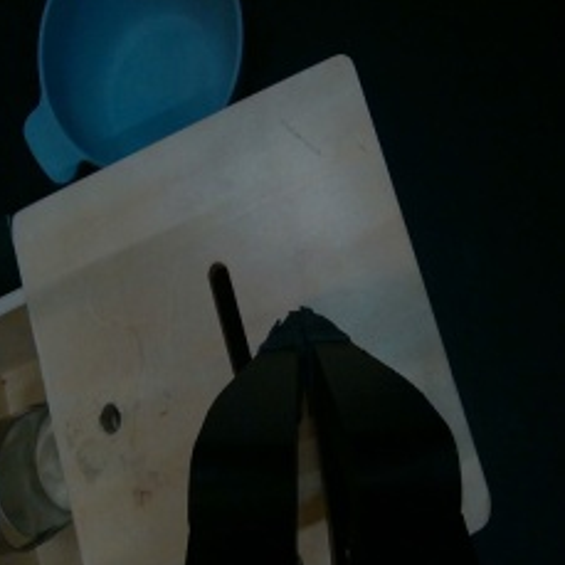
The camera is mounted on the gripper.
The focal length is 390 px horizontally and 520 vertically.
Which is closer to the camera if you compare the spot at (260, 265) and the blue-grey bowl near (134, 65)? the spot at (260, 265)
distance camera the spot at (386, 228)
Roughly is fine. around 13 cm
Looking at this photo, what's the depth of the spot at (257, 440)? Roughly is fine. around 8 cm
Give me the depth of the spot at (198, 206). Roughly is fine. around 14 cm
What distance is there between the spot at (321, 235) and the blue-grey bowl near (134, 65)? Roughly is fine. around 21 cm
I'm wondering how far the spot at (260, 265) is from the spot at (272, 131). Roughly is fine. around 4 cm
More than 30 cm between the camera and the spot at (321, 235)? no
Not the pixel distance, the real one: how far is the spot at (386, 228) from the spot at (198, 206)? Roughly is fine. around 7 cm
